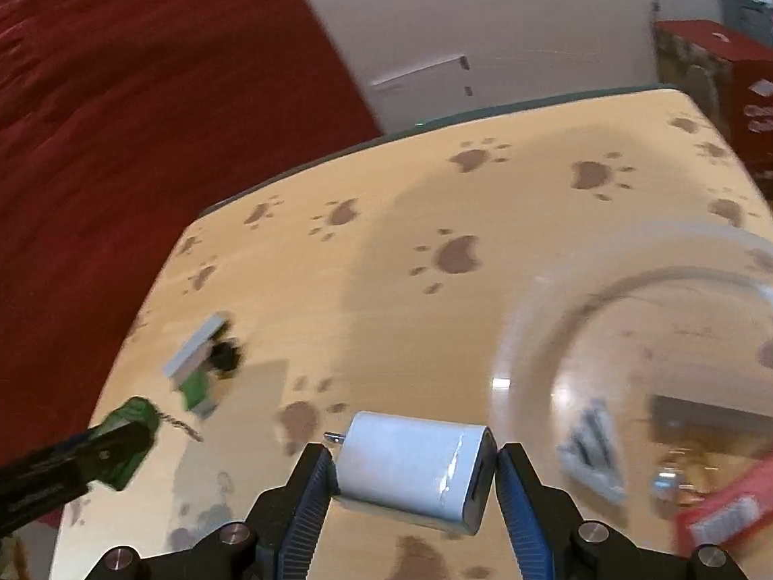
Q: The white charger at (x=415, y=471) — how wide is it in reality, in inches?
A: I'd say 1.1 in.
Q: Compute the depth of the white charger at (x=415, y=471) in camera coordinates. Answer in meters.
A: Maybe 0.109 m.
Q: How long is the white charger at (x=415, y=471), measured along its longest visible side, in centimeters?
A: Roughly 4.5 cm.
